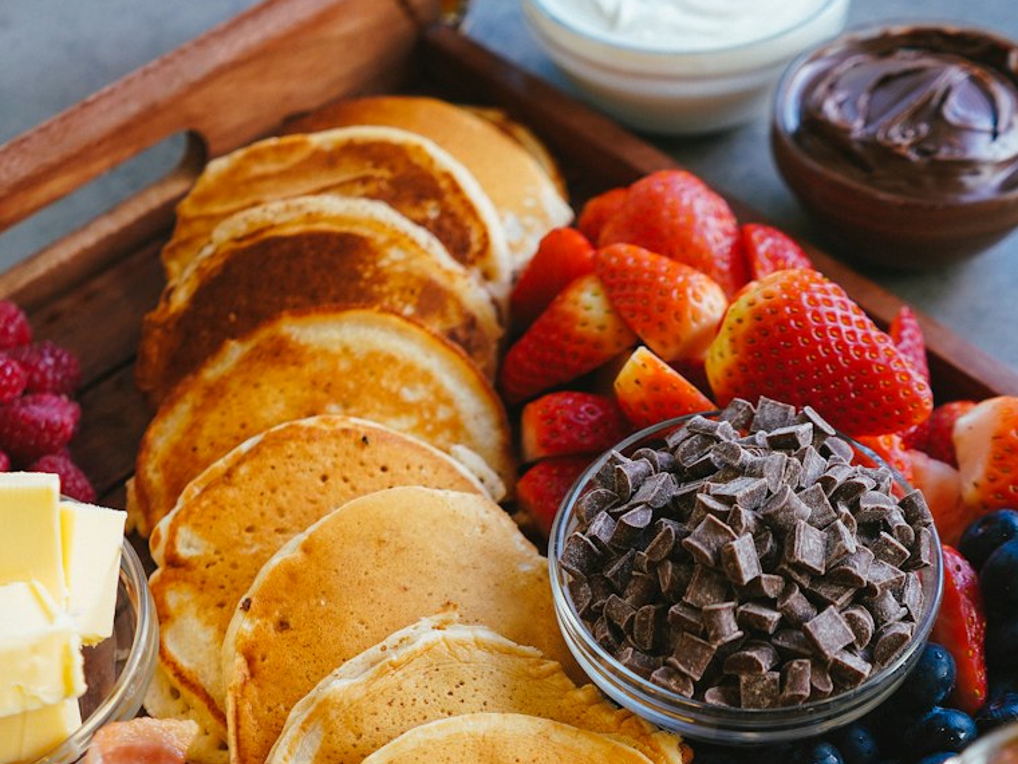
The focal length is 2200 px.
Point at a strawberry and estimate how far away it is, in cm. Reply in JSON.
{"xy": [813, 355], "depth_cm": 48.1}
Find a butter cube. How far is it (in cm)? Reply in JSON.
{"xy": [0, 653], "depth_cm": 42.1}
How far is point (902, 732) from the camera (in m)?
0.462
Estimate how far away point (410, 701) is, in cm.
45.5
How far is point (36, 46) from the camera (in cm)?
67.6
